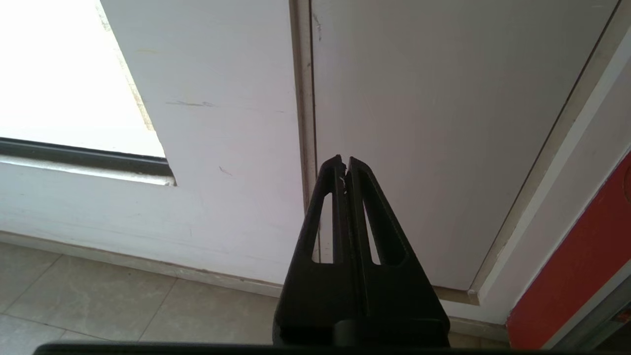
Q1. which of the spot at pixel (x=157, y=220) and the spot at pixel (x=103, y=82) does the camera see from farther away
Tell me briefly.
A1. It would be the spot at pixel (x=157, y=220).

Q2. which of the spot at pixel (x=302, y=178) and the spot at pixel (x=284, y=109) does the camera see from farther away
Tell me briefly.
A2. It would be the spot at pixel (x=302, y=178).

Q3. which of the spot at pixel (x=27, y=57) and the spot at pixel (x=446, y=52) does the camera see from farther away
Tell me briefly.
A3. It would be the spot at pixel (x=27, y=57).

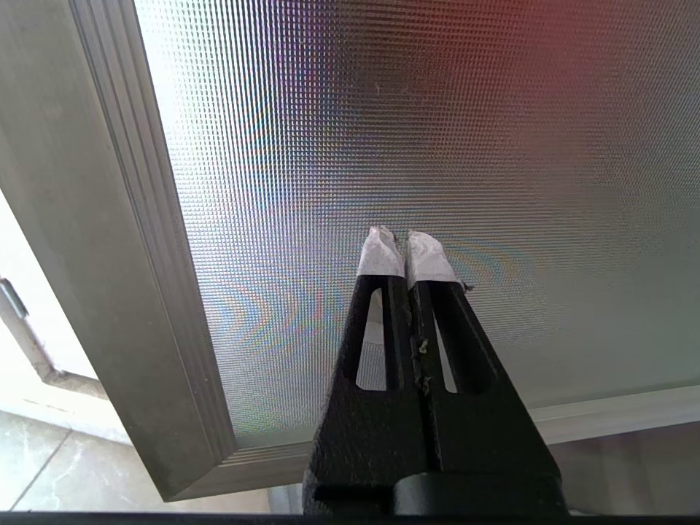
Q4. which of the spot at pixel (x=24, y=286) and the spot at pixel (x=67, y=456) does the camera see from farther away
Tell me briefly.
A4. It would be the spot at pixel (x=67, y=456).

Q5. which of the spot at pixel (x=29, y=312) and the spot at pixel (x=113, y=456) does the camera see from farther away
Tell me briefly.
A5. It would be the spot at pixel (x=113, y=456).

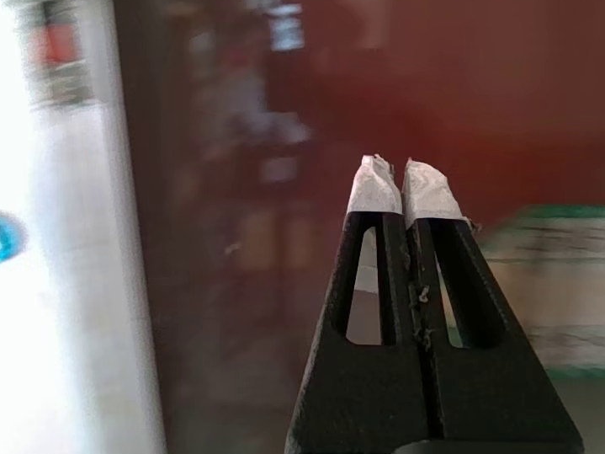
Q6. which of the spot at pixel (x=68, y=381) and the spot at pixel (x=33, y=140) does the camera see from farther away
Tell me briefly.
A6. It would be the spot at pixel (x=68, y=381).

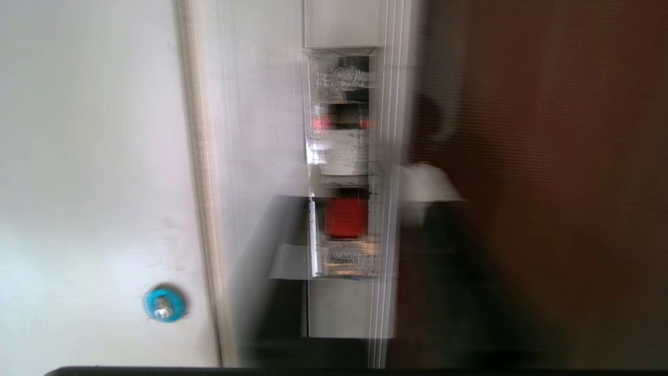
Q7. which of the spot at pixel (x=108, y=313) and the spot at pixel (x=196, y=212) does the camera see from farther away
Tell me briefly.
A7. It would be the spot at pixel (x=108, y=313).

